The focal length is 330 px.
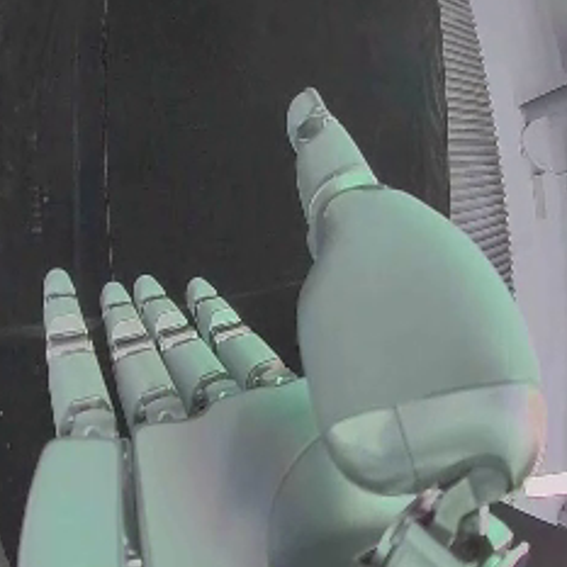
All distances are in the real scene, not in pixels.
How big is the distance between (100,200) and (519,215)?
178.7cm

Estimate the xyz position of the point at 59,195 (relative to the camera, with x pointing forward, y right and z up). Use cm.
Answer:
(65.0, -52.1, 13.5)

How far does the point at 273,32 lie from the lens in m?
0.758

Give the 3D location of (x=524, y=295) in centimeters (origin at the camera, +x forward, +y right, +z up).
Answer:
(143.1, 123.1, -11.1)

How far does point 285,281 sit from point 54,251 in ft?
1.951

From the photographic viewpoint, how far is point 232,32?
718 mm

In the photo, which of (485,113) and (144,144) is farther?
(485,113)

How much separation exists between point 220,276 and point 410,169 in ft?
2.201

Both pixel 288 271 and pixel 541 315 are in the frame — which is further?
pixel 541 315

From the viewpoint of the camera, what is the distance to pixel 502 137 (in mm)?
1339

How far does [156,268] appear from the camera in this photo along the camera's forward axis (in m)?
0.773

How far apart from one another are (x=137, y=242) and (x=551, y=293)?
2066mm

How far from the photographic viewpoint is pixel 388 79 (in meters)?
0.922

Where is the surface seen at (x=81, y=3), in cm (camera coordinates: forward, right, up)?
(56.3, -49.4, 49.3)

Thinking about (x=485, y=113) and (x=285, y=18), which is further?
(x=485, y=113)

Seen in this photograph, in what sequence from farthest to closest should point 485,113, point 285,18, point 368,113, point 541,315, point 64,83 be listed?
point 541,315, point 485,113, point 368,113, point 285,18, point 64,83

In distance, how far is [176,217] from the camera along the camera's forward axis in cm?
76.9

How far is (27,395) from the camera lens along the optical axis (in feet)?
2.068

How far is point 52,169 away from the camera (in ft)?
2.067

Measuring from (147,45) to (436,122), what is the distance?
0.968m

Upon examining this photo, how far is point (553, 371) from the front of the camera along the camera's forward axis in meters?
1.586

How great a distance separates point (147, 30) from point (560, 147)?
2323 mm

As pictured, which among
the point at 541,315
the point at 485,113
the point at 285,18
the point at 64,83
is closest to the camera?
the point at 64,83
